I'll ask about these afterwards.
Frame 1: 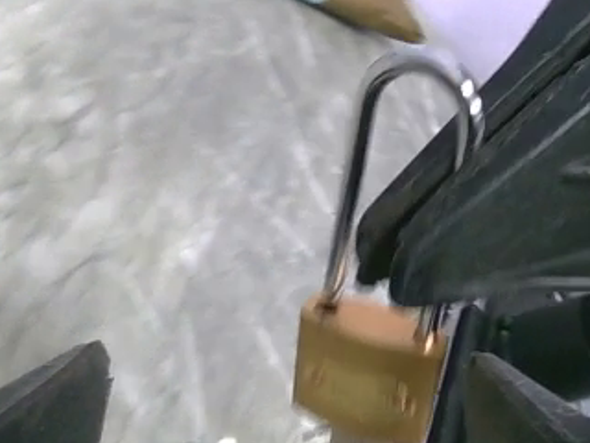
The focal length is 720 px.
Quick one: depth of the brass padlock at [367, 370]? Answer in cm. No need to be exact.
Approx. 14 centimeters.
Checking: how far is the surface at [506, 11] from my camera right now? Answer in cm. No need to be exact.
Approx. 62 centimeters.
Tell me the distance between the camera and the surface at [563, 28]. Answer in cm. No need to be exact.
Approx. 12 centimeters.
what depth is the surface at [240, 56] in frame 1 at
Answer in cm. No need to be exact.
Approx. 39 centimeters.
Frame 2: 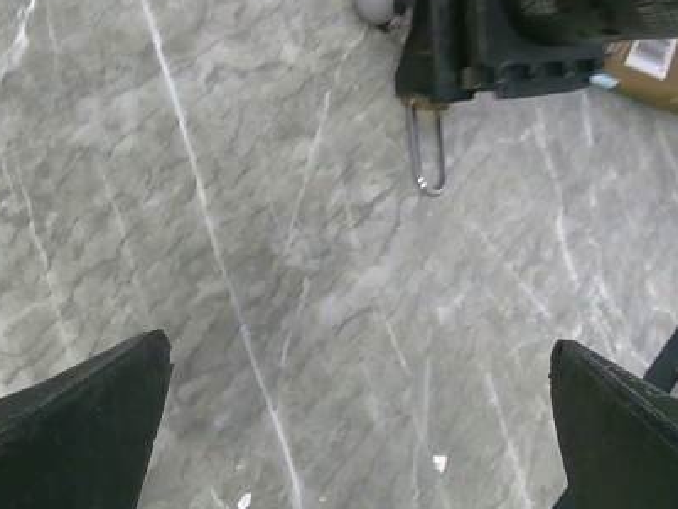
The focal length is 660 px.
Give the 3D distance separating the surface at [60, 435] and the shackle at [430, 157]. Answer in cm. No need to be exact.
Approx. 31 centimeters.
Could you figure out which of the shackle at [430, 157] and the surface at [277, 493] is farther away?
The shackle at [430, 157].
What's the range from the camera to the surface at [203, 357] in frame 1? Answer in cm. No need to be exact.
Approx. 29 centimeters.
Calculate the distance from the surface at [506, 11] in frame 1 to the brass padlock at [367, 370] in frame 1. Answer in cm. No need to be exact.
Approx. 54 centimeters.
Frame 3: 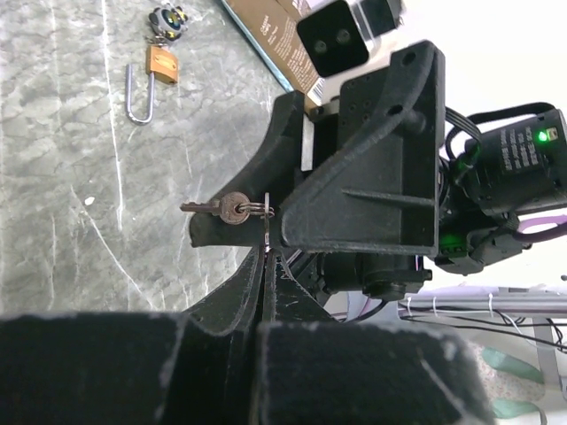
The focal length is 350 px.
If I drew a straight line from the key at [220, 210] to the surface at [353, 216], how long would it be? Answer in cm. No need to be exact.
Approx. 6 centimeters.
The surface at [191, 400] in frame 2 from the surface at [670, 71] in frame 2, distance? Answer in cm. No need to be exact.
Approx. 39 centimeters.
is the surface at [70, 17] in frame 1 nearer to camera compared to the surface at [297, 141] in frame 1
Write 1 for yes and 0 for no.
1
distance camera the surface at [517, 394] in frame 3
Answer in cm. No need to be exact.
Approx. 69 centimeters.
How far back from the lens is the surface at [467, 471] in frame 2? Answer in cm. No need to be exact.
Approx. 35 centimeters.
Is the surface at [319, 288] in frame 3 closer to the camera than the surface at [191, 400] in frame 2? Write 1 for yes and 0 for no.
0
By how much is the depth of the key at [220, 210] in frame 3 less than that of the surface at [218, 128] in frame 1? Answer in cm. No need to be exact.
20 centimeters.
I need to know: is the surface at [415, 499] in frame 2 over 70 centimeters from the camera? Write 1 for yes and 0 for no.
0
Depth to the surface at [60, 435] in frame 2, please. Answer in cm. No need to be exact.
Approx. 10 centimeters.
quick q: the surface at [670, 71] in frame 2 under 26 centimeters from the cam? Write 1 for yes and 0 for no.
0
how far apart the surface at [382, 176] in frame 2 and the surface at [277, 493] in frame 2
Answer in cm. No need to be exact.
Approx. 17 centimeters.
